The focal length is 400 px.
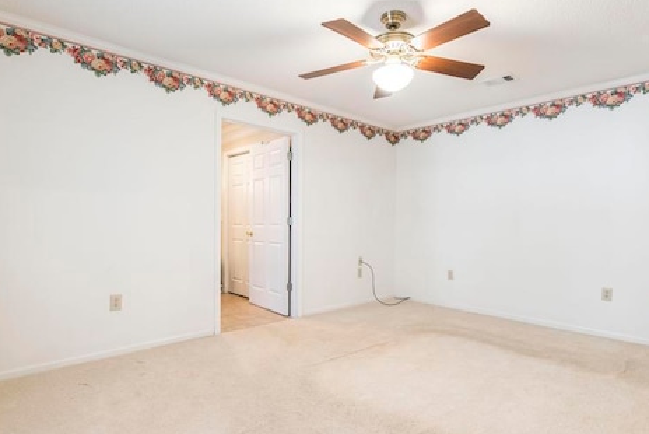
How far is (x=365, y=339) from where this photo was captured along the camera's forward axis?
135 inches

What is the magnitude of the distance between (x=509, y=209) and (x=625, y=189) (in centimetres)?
105

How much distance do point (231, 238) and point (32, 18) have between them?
337 cm

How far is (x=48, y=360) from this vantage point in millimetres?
2849

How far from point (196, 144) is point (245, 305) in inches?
83.7

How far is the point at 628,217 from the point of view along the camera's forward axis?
10.8ft

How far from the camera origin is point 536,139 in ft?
12.9

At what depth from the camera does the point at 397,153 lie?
5308 millimetres

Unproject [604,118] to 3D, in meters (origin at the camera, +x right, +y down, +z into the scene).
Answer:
(2.53, -0.89, 3.45)

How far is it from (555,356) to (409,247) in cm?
240

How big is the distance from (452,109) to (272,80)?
2.03 metres

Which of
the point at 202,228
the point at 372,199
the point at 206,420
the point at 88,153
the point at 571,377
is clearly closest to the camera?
the point at 206,420

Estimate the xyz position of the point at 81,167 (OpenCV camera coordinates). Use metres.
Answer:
(-1.70, -0.35, 3.00)

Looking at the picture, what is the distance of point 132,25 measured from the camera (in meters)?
2.77

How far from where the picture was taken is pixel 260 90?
394cm

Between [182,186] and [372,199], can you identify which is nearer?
[182,186]

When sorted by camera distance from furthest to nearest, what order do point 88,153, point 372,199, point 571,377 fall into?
point 372,199
point 88,153
point 571,377

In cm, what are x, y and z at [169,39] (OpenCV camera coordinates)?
(-108, -125, 296)

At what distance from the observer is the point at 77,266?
9.76ft

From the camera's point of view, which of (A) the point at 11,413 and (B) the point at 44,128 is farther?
(B) the point at 44,128

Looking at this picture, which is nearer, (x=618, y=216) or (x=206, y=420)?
(x=206, y=420)

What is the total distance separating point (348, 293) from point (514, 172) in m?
2.28

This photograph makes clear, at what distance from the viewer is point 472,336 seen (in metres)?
3.45
